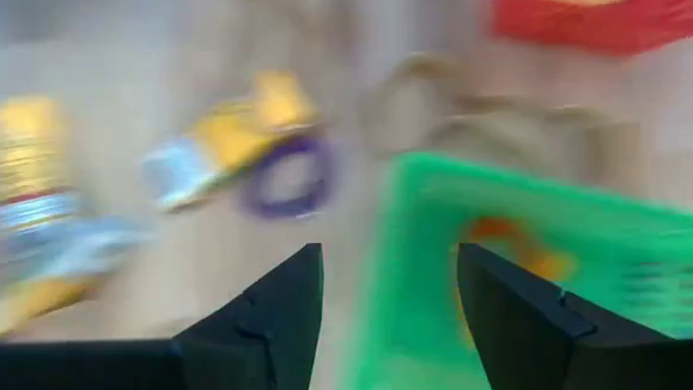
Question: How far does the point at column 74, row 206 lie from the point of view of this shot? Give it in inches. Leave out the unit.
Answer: 9.5

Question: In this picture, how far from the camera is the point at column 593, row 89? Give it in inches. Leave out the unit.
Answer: 8.8

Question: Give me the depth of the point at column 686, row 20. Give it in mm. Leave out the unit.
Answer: 178

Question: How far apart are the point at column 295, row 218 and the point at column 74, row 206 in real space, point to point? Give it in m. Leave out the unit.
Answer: 0.137

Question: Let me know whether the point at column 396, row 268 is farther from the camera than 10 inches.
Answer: Nope

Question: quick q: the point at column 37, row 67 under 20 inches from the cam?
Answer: Yep

